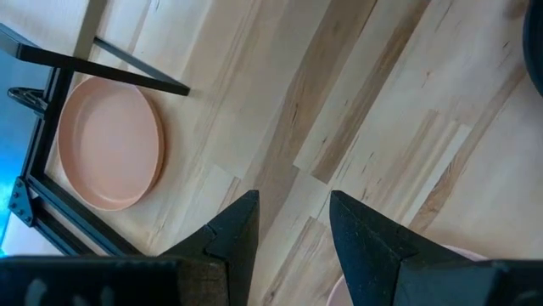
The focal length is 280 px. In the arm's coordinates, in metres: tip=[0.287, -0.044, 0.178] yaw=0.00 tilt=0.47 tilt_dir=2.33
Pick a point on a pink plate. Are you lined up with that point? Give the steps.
Pink plate: pixel (110, 127)
Going straight down, the gripper lands at: (344, 171)
Error right in the image ≈ -0.323 m
Error up in the image ≈ 0.058 m
Image right, in the arm's axes = (cos(yaw), sin(yaw)) = (cos(0.00), sin(0.00)) = (1.000, 0.000)
Image up, in the arm's axes = (-sin(yaw), cos(yaw)) = (0.000, 1.000)
Move = error right · image right + error up · image up = -0.323 · (1.000, 0.000) + 0.058 · (0.000, 1.000) = (-0.323, 0.058) m
Target = tip + move = (0.287, -0.044) + (-0.323, 0.058) = (-0.036, 0.014) m
Length of the move = √((-0.323)² + 0.058²) = 0.328 m
Lined up (within 0.02 m)? 0.328 ≥ 0.02, so no
